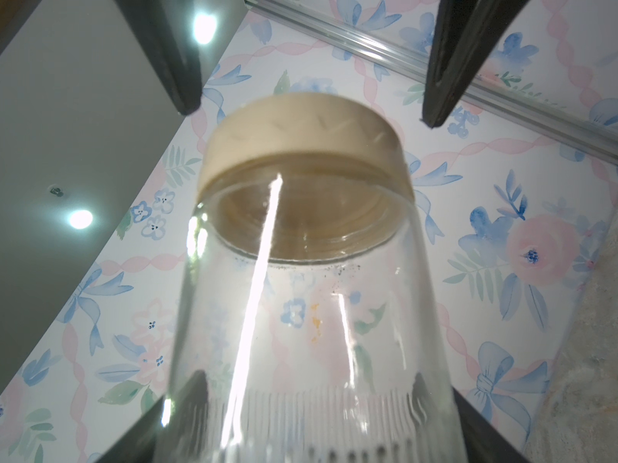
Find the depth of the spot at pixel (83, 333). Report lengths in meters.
The depth of the spot at pixel (83, 333) is 0.605 m.
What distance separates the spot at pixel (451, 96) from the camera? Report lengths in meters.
In camera coordinates, the spot at pixel (451, 96) has a depth of 0.087 m.
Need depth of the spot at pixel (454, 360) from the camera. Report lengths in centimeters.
The depth of the spot at pixel (454, 360) is 47.9 cm.
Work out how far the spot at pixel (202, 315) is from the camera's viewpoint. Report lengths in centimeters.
The range from the camera to the spot at pixel (202, 315) is 7.4 cm.
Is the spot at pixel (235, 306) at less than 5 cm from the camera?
No
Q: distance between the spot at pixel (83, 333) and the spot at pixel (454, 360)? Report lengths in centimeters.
The distance of the spot at pixel (83, 333) from the spot at pixel (454, 360) is about 79.8 cm.
